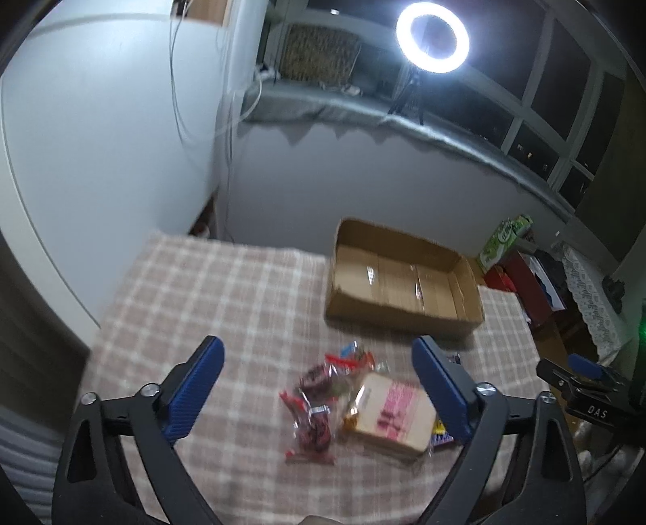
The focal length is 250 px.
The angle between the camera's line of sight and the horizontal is 44°.
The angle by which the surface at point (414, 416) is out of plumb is 87°.
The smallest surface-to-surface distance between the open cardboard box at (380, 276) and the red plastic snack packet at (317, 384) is 3.2 inches.
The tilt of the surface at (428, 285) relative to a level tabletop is 3°.
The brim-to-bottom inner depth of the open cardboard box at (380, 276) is 2.3 inches.
